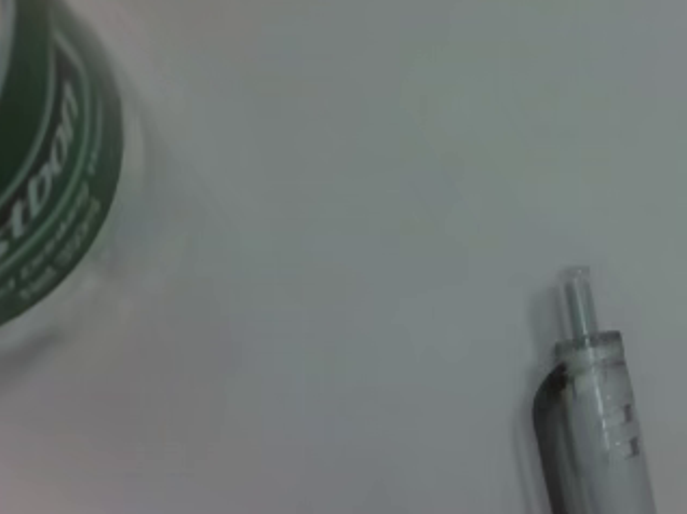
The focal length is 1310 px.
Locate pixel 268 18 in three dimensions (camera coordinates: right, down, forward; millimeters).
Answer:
(-13, -41, 227)

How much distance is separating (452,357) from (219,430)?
4.0cm

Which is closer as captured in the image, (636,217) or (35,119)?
(35,119)

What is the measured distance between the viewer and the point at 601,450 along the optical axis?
20.7cm

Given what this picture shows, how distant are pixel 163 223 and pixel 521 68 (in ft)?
0.217

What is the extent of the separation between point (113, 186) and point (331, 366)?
0.048 metres

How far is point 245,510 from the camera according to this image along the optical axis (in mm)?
213

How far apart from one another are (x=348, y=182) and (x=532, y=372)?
0.044 meters

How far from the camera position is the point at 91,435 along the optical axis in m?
0.217

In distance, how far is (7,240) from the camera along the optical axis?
0.166 m

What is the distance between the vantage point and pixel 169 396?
0.217 meters

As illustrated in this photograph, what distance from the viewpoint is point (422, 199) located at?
0.720ft

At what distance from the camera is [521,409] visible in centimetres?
21.3

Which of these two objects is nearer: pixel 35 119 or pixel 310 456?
pixel 35 119

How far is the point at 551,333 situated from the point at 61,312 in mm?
78

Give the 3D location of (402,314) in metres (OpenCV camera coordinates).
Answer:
(0.010, 0.009, 0.217)

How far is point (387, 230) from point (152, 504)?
2.30 inches

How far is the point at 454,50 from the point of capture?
223mm

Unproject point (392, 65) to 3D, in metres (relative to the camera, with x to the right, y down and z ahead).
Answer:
(0.008, -0.033, 0.224)

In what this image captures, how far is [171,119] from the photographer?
0.225 m
